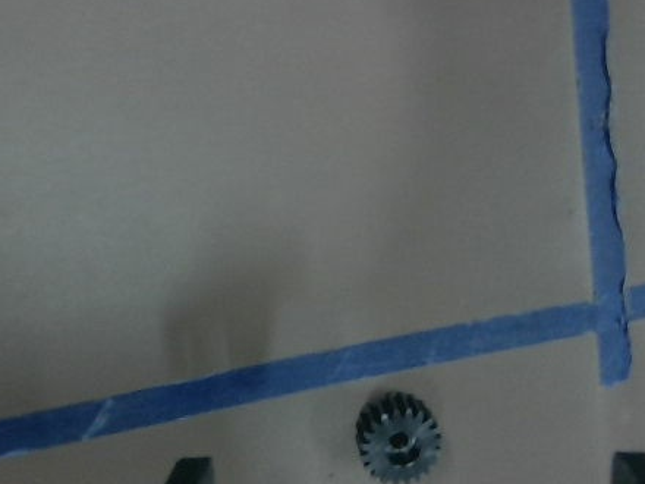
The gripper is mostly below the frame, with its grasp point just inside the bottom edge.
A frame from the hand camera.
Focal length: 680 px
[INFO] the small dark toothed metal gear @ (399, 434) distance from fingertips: 23 millimeters
